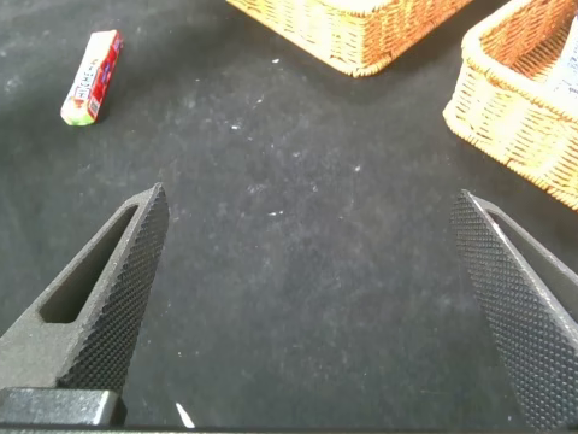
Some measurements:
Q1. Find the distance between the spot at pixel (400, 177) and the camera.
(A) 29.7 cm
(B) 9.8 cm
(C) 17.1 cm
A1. A

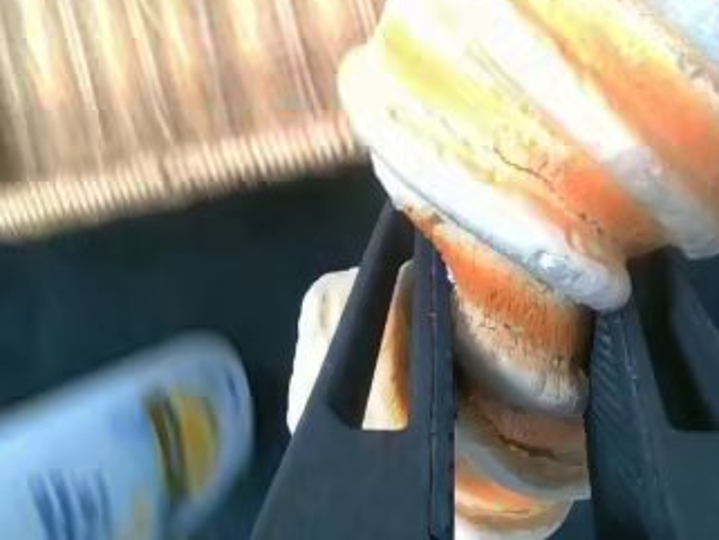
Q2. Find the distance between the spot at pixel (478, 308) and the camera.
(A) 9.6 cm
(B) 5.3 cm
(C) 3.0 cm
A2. A

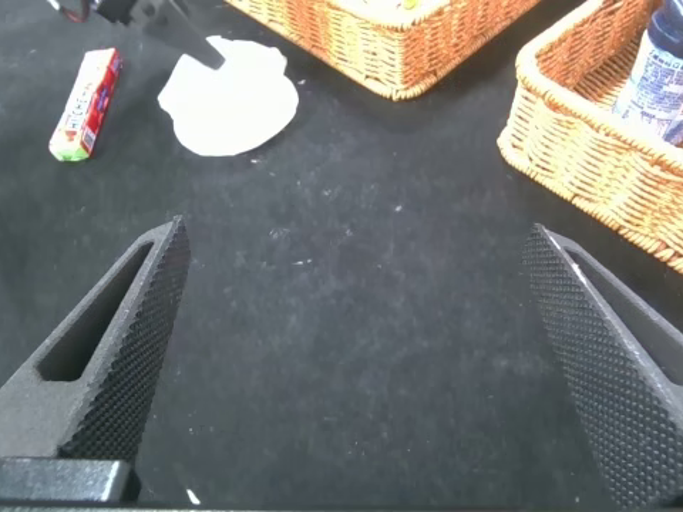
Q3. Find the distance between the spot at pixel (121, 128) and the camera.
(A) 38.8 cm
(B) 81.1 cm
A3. A

